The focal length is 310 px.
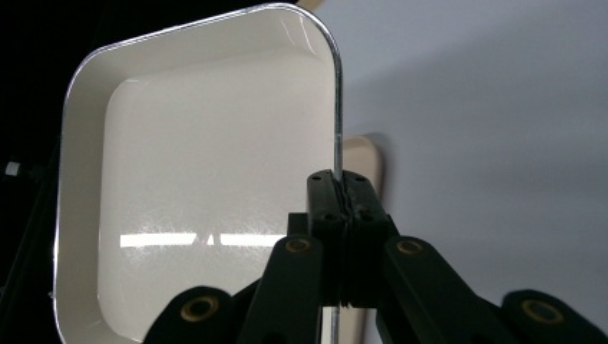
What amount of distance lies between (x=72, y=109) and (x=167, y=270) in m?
0.127

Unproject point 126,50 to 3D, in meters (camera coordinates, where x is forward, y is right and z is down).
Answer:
(0.197, -0.112, -0.077)

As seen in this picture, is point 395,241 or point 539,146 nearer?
point 395,241

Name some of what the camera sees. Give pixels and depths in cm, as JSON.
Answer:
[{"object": "plate", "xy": [208, 178], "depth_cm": 19.0}]

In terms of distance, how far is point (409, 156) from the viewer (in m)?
0.242

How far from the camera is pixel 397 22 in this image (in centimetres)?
29.0

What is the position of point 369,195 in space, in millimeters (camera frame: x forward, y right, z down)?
(93, 20, 7)

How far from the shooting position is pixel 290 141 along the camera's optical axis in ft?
0.558

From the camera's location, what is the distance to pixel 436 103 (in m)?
0.233

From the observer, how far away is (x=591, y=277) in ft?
0.460

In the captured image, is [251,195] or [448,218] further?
[448,218]

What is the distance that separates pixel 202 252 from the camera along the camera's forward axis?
184mm

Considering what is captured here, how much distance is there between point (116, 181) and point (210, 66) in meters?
0.107

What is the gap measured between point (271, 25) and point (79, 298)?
214mm

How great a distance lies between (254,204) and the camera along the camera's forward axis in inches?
6.92

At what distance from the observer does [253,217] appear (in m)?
0.176

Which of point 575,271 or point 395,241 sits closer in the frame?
point 395,241

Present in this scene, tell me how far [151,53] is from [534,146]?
0.233 meters
